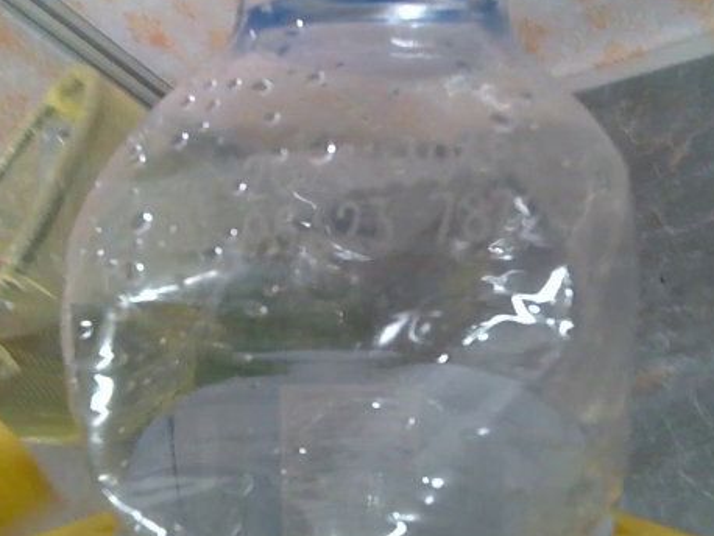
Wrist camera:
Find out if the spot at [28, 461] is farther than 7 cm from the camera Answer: yes
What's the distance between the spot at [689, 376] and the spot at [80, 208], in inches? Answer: 13.6 in
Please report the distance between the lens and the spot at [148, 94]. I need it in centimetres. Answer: 75.4 cm
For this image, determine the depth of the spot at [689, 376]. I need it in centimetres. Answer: 33.5 cm
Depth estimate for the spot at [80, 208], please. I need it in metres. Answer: 0.322 m
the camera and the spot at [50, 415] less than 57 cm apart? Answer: yes
